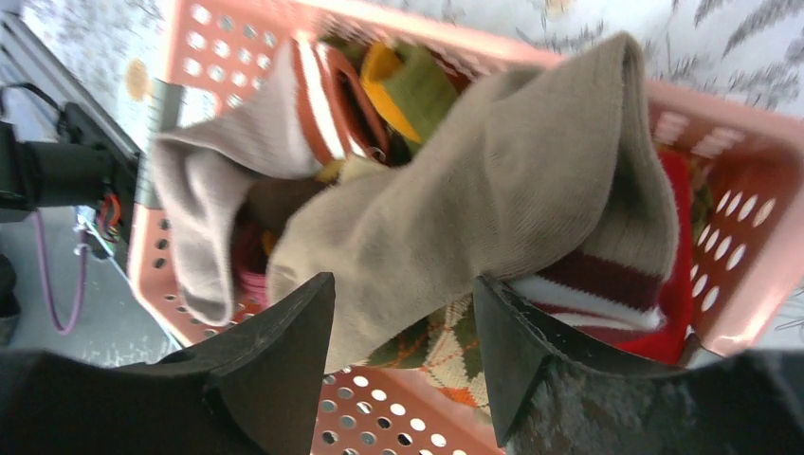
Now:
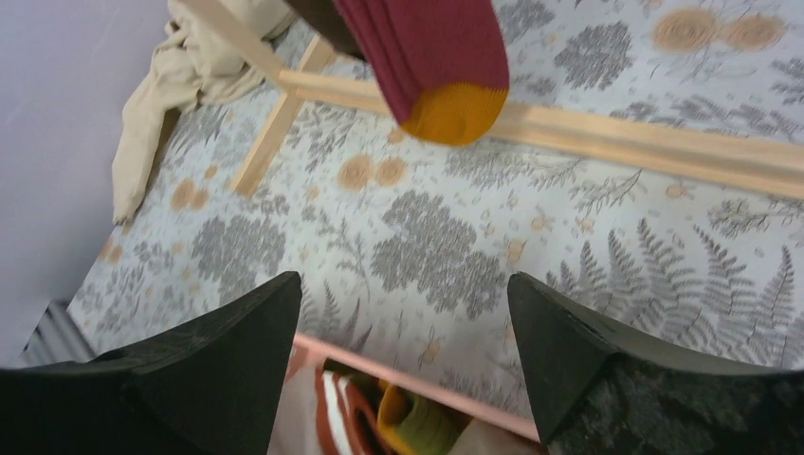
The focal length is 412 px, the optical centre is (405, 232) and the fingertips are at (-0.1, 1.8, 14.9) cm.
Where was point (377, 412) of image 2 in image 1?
[362, 72]
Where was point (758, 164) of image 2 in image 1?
out of view
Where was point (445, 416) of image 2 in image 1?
[448, 79]
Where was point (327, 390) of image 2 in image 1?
[304, 59]
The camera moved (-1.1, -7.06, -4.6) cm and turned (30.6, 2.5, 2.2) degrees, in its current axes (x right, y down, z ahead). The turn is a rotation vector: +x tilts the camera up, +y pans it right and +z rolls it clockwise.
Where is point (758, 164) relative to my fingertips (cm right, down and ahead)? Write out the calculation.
Same point in image 1: out of view, so can't triangulate
Depth ≈ 21.5 cm
Right of the camera ≈ 18.7 cm
Down from the camera ≈ -3.6 cm
Offset = (right, down, depth) − fingertips = (18.7, -3.6, 21.5) − (-0.1, 1.8, 14.9) = (18.8, -5.4, 6.6) cm
Would closing now pinch that exact spot? no
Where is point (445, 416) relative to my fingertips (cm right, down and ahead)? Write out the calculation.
Same point in image 1: (448, 79)
Lens distortion: small
With the camera's turn undone = (448, 79) rotated by (-30.6, -2.5, -2.2) degrees = (426, 305)
Parallax in y = 305 − 416 = -111 px
Pixels from centre = 305 − 232 = 73 px
Depth = (focal length × move down − pixels from centre × move ahead) / parallax = (412 × (-7.06) − 73 × (-4.6)) / (-111) = (-2908.72 − (-335.8)) / (-111) = -2572.92 / (-111) = 23.2 cm
Right of the camera = (x − centre x) × depth / focal length = (445 − 405) × 23.2 / 412 = 2.3 cm
Down from the camera = (y − centre y) × depth / focal length = (416 − 232) × 23.2 / 412 = 10.4 cm
Offset = (right, down, depth) − fingertips = (2.3, 10.4, 23.2) − (-0.1, 1.8, 14.9) = (2.4, 8.6, 8.3) cm
Would closing now pinch that exact spot? no
